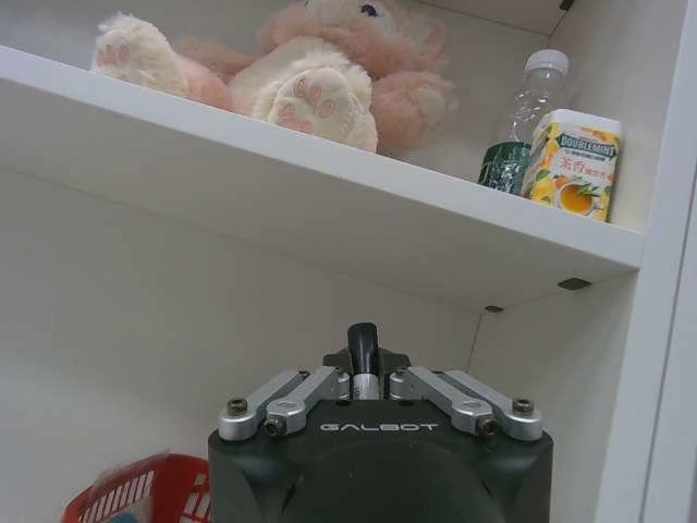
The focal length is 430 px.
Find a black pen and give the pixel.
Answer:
[364,343]

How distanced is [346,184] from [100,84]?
0.137 metres

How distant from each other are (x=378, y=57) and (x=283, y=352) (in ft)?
0.950

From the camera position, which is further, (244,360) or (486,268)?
(244,360)

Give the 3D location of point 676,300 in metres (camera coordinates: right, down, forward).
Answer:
(0.156, 0.017, 0.198)

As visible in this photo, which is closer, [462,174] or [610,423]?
[610,423]

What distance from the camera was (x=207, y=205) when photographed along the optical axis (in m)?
0.343

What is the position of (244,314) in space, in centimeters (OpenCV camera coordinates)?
(-10.0, 5.1, 43.1)

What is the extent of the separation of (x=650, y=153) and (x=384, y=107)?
18.5cm

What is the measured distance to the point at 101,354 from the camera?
42.3 centimetres

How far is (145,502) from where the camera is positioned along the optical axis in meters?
0.348

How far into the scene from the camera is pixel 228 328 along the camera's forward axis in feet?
1.406

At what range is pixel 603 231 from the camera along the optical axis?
0.204 m

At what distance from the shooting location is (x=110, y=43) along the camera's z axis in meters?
0.260

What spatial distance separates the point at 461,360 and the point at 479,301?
79 mm

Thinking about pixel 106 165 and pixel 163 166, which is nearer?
pixel 163 166

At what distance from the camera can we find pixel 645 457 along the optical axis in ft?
0.602

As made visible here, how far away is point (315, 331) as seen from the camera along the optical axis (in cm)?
42.8
